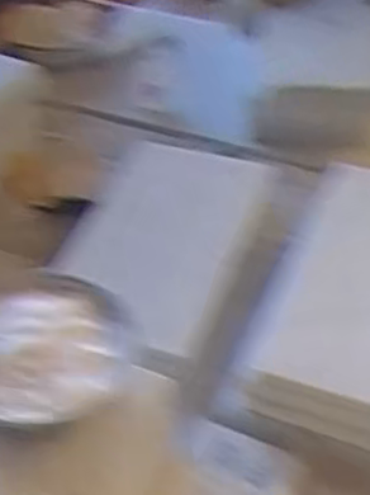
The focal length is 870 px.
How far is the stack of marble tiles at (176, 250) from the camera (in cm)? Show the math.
Endpoints: (270, 166), (145, 347)
Physical span: about 24.1 cm
Apparent span = sqrt((270 - 145)^2 + (347 - 166)^2) = 220 px
Distance from the camera = focal length * physical span / apparent span = 870 * 24.1 / 220 = 95.3 cm
